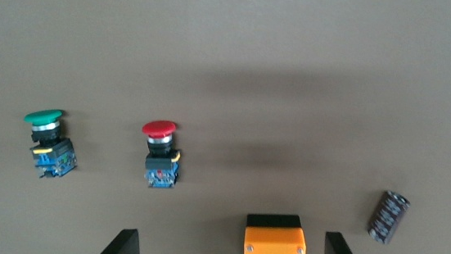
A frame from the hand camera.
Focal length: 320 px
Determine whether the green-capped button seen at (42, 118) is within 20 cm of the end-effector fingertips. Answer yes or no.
no
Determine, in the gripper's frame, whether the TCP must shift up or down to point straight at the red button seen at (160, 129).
up
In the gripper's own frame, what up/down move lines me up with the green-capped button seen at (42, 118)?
4.3 cm up
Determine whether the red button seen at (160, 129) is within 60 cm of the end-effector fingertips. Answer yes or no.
yes
